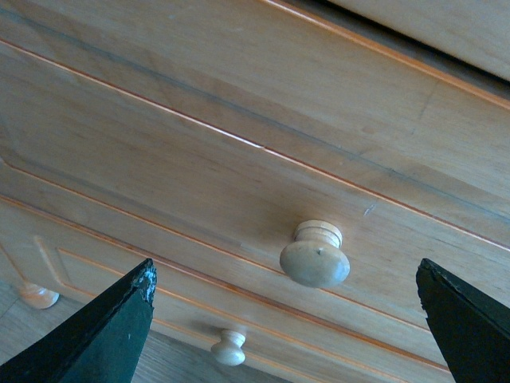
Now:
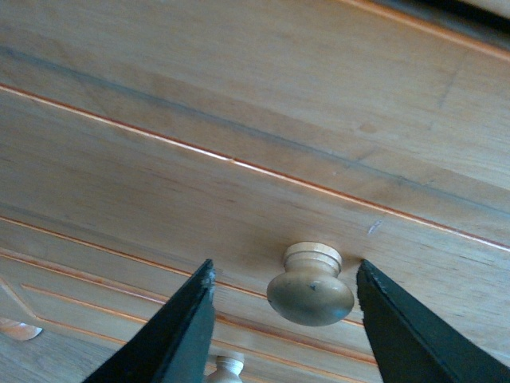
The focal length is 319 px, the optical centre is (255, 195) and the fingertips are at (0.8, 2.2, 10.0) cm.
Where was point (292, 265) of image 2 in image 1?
[302, 237]
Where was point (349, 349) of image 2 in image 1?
[342, 326]
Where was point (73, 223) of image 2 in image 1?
[121, 193]
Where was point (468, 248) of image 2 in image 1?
[442, 232]
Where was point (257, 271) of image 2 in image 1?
[270, 245]
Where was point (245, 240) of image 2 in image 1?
[264, 216]
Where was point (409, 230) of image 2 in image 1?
[397, 214]
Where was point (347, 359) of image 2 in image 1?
[338, 337]
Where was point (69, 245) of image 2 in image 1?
[111, 213]
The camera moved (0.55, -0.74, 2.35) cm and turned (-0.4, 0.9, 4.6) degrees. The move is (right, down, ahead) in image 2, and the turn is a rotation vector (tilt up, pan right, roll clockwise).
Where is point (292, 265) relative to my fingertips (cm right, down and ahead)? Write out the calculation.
In image 1: (302, 237)
Lens distortion: small
Without the rotation = (302, 237) rotated by (0.4, -0.9, -4.6) degrees = (300, 231)
Disparity in y = 231 - 265 = -34 px
Pixels from centre = 231 - 195 = 36 px
Depth = (focal length · move down - pixels from centre · move ahead) / disparity = (319 · (-0.74) - 36 · 2.35) / (-34) = (-236.06 - 84.6) / (-34) = -320.66 / (-34) = 9.4 cm
Right of the camera = (x - centre x) · depth / focal length = (292 - 255) · 9.4 / 319 = 1.1 cm
Down from the camera = (y - centre y) · depth / focal length = (265 - 195) · 9.4 / 319 = 2.1 cm
From the fingertips = (right, down, depth) - fingertips = (1.1, 2.1, 9.4) - (0.8, 2.2, 10.0) = (0.3, -0.1, -0.6) cm
Between the fingers? yes
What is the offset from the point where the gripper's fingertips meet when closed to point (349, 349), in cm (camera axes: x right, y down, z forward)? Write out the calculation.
In image 1: (342, 326)
Lens distortion: small
Without the rotation = (342, 326) rotated by (0.4, -0.9, -4.6) degrees = (346, 316)
Disparity in y = 316 - 349 = -33 px
Pixels from centre = 316 - 195 = 121 px
Depth = (focal length · move down - pixels from centre · move ahead) / disparity = (319 · (-0.74) - 121 · 2.35) / (-33) = (-236.06 - 284.35) / (-33) = -520.41 / (-33) = 15.8 cm
Right of the camera = (x - centre x) · depth / focal length = (349 - 255) · 15.8 / 319 = 4.7 cm
Down from the camera = (y - centre y) · depth / focal length = (349 - 195) · 15.8 / 319 = 7.6 cm
From the fingertips = (right, down, depth) - fingertips = (4.7, 7.6, 15.8) - (0.8, 2.2, 10.0) = (3.9, 5.4, 5.8) cm
Between the fingers? no
